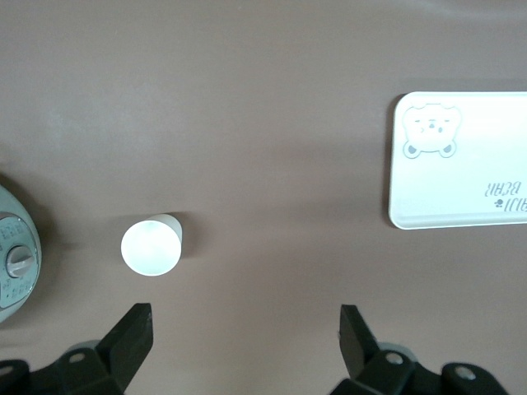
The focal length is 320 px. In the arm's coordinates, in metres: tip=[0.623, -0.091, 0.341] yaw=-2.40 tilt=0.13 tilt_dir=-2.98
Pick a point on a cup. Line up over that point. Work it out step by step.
Cup: pixel (151, 244)
Where the gripper would land: (235, 206)
Offset right in the picture ≈ -0.113 m
Offset up in the picture ≈ -0.033 m
Picture right, in the arm's axes = (cos(yaw), sin(yaw)) = (cos(-2.40), sin(-2.40)) = (-0.737, -0.675)
Picture up, in the arm's axes = (-sin(yaw), cos(yaw)) = (0.675, -0.737)
Move = offset right * picture right + offset up * picture up = -0.113 * (-0.737, -0.675) + (-0.033) * (0.675, -0.737) = (0.061, 0.101) m
New position = tip + move = (0.623, -0.091) + (0.061, 0.101) = (0.684, 0.010) m
Distance to move = sqrt(0.061^2 + 0.101^2) = 0.118 m
Already lined up (within 0.02 m)? 0.118 >= 0.02, so no
